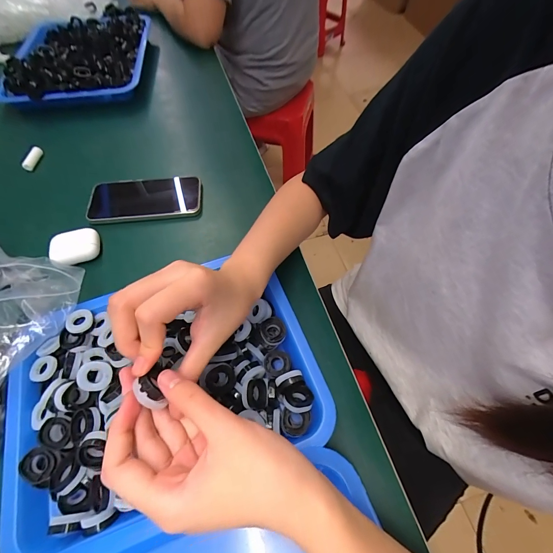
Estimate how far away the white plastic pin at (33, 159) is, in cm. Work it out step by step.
Endpoints: (40, 147), (25, 170)
Physical size ≈ 4.3 cm
Apparent size = √((40 − 25)² + (170 − 147)²) = 27 px
Focal length ≈ 310 px
Depth = focal length × physical size ÷ apparent size = 310 × 4.3 ÷ 27 = 49.4 cm
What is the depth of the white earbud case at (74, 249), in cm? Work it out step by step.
Endpoints: (48, 253), (100, 241)
Physical size ≈ 7.0 cm
Apparent size = √((100 − 48)² + (253 − 241)²) = 53 px
Depth = focal length × physical size ÷ apparent size = 310 × 7.0 ÷ 53 = 40.9 cm
